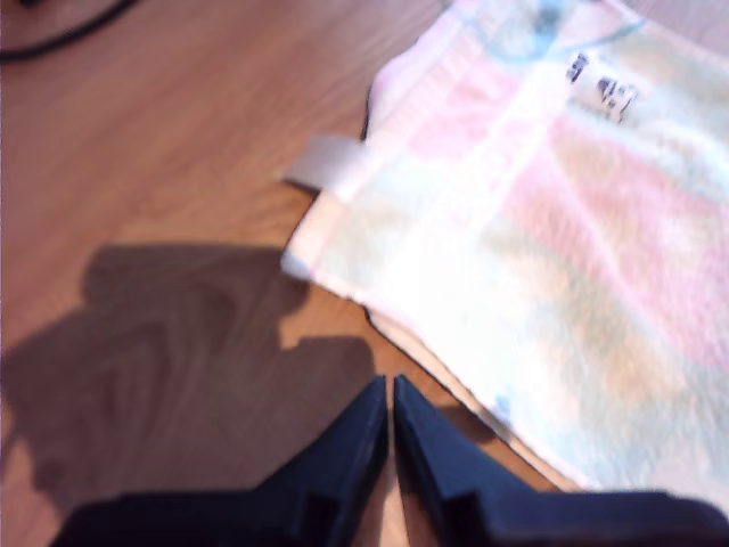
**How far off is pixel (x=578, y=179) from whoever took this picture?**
Pixel (x=578, y=179) sits about 26.0 centimetres away.

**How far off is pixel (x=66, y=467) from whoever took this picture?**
Pixel (x=66, y=467) sits about 19.5 centimetres away.

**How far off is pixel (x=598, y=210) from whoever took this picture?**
Pixel (x=598, y=210) sits about 25.6 centimetres away.

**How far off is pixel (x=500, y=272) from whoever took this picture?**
Pixel (x=500, y=272) sits about 23.5 centimetres away.

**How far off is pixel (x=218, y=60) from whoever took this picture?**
Pixel (x=218, y=60) sits about 25.6 centimetres away.

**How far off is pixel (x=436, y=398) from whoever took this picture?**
Pixel (x=436, y=398) sits about 21.9 centimetres away.

